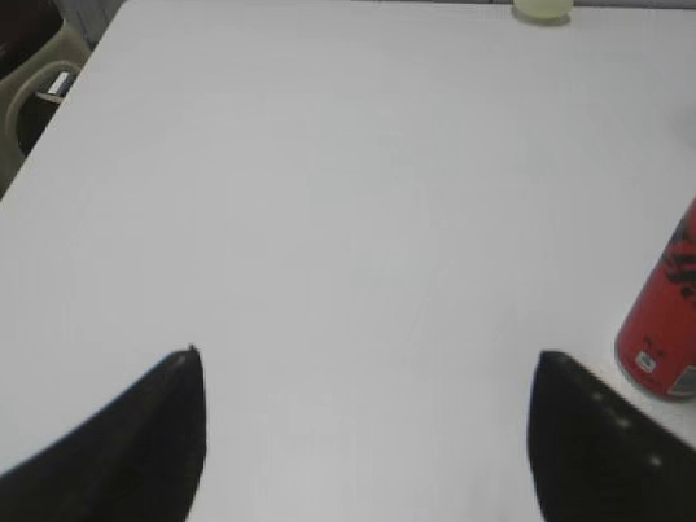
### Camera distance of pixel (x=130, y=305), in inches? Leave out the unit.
16.6

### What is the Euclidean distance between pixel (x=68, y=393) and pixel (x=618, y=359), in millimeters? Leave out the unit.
330

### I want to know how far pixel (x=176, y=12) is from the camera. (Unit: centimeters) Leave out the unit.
64.8

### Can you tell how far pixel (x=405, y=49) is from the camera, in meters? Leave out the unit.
0.607

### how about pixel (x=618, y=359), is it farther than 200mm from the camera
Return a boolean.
True

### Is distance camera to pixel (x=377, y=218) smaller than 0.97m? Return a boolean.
True

